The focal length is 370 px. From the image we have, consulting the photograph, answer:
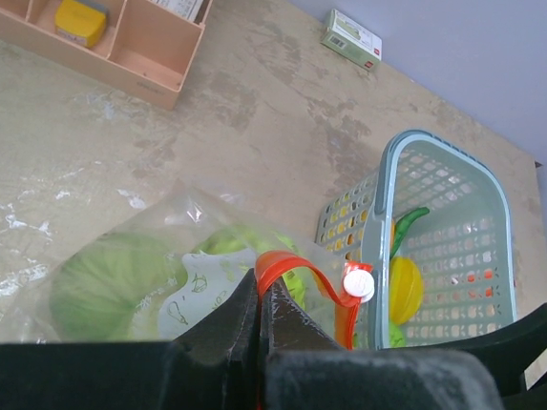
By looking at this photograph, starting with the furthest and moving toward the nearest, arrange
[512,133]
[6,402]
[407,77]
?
[512,133] > [407,77] > [6,402]

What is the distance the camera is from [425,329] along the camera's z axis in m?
0.477

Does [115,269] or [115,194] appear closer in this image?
[115,269]

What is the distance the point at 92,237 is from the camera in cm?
38.5

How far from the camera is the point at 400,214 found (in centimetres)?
54.5

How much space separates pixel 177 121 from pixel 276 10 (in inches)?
11.72

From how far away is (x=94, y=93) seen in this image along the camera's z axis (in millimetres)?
437

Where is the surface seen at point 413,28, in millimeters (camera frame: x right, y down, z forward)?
(252, -317, 660)

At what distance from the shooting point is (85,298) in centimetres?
35.3

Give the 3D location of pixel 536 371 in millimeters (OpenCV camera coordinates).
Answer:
(465, 295, 630)

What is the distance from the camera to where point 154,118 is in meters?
0.461

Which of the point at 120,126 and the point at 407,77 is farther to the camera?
the point at 407,77

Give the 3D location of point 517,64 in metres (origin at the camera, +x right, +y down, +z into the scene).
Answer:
(0.460, -0.265, 0.683)

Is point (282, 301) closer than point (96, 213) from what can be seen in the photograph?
Yes

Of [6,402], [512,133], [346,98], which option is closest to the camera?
[6,402]

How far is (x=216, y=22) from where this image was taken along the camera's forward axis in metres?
0.559

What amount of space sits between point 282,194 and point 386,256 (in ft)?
0.684

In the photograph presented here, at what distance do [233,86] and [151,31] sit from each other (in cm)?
13.2

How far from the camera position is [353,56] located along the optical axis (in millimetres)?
665

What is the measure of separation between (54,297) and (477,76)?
0.791 metres

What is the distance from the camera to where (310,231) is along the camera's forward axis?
51.3 centimetres

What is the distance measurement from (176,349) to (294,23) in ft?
2.251

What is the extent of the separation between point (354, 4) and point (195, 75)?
0.328 meters
